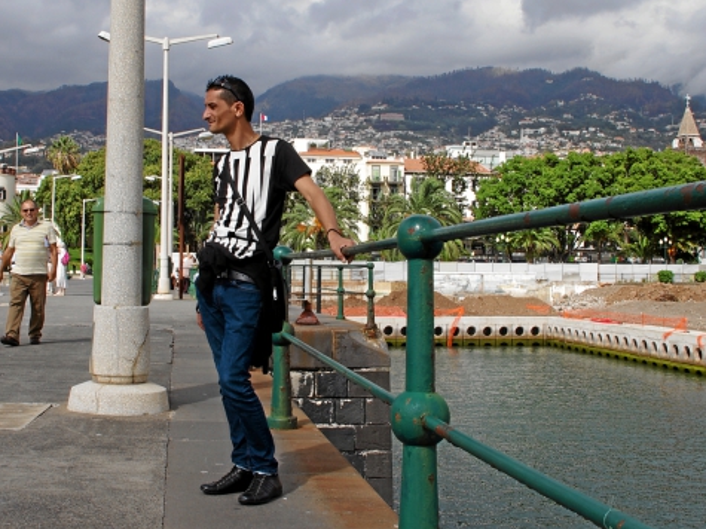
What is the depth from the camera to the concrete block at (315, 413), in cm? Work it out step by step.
Edges: (294, 403), (335, 403)
Actual size across the line of sight ≈ 36.9 cm
Size in the image = 335 - 294 = 41 px
Focal length ≈ 1000 px
Depth = focal length · actual size / size in the image = 1000 · 36.9 / 41 = 900.0 cm
